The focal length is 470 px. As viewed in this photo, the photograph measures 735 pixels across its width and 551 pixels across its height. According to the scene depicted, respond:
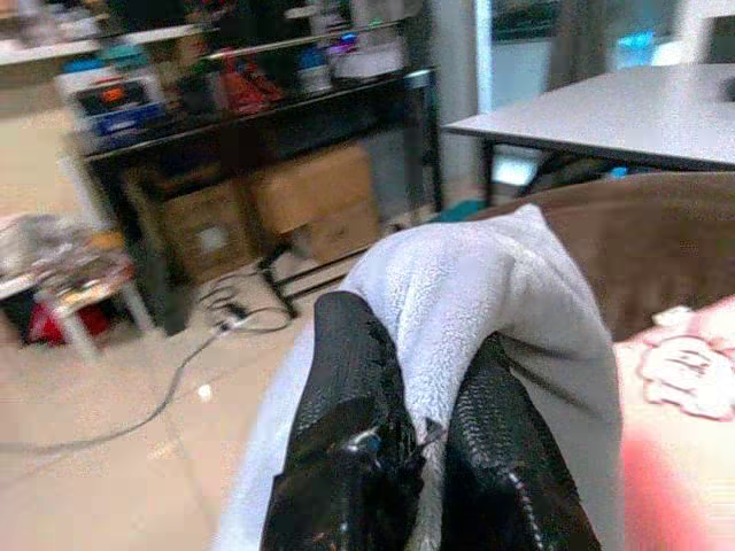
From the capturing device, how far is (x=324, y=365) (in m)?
0.07

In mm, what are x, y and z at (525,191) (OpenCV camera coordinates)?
(358, -193, 1085)

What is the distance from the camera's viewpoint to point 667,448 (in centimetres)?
40.7

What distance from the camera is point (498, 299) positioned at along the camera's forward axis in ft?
0.25

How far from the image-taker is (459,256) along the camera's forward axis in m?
0.08

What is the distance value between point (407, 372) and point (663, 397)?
0.46m

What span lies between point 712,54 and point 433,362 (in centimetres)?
142.0

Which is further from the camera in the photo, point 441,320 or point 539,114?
point 539,114

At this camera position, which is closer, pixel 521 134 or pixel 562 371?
pixel 562 371

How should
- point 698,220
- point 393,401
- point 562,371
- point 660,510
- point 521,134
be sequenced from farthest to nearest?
point 521,134 → point 698,220 → point 660,510 → point 562,371 → point 393,401

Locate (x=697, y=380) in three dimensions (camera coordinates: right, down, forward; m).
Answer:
(0.293, 0.095, 0.421)

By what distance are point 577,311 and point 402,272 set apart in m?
0.05

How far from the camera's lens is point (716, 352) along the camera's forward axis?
16.84 inches

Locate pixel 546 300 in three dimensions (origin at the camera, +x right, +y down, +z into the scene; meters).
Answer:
(0.034, 0.005, 0.091)

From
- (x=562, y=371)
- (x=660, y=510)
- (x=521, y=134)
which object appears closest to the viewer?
(x=562, y=371)

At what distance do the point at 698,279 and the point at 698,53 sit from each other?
3.065 feet

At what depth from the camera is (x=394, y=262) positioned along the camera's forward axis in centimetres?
8.1

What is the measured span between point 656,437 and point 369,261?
44.0 centimetres

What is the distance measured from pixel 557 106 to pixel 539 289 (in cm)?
102.2

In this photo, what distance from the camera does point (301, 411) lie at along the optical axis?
6.5cm

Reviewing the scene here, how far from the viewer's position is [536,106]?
3.290 feet

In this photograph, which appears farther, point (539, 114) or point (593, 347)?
point (539, 114)

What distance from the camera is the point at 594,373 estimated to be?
113 millimetres
